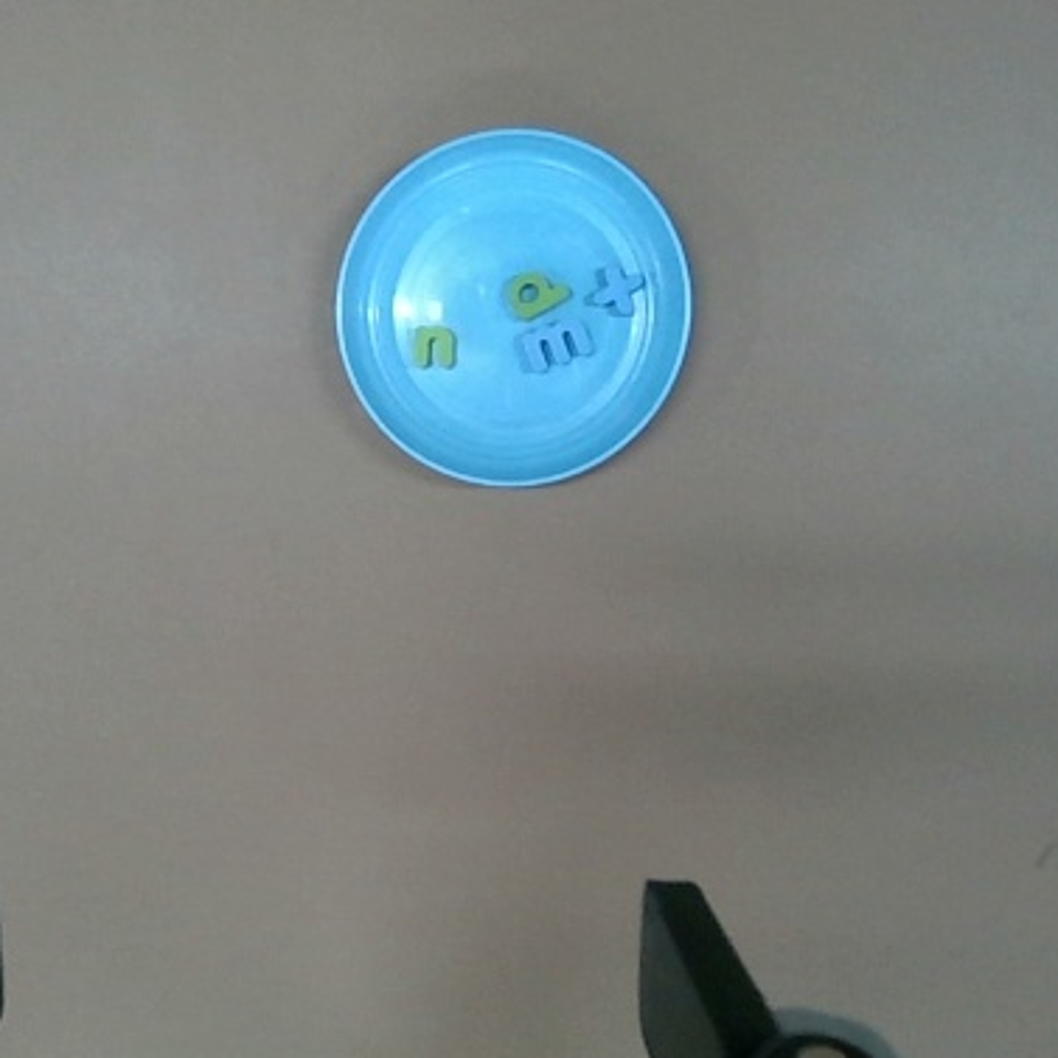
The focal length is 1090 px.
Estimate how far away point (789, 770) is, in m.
0.66
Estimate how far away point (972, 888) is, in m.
0.66
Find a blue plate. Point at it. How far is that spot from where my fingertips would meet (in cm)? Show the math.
Where the fingertips would meet: at (319, 942), depth ≈ 16.4 cm
Blue plate: at (517, 422), depth ≈ 63.3 cm
Forward = object depth - fingertip depth = 63.3 - 16.4 = 46.9 cm
Right of the fingertips ≈ 8.6 cm
Down from the fingertips ≈ -12.6 cm
Total distance = √(forward² + right² + down²) = √(46.9² + 8.6² + (-12.6)²) = 49.3 cm
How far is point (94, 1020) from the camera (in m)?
0.71
